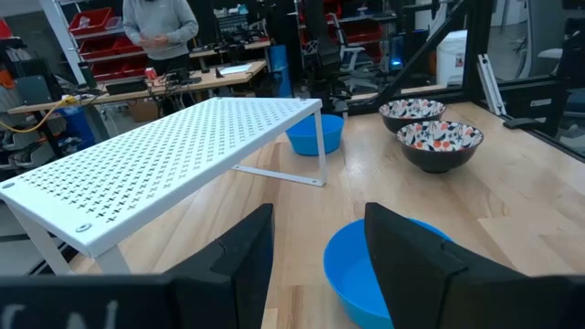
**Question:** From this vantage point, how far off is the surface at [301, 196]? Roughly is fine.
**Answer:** 45 cm

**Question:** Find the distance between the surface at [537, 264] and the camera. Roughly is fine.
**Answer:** 28 cm

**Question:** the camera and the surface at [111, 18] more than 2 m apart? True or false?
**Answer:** True

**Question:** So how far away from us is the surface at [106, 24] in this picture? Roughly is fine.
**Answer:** 315 cm

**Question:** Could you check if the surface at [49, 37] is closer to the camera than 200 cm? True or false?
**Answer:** False

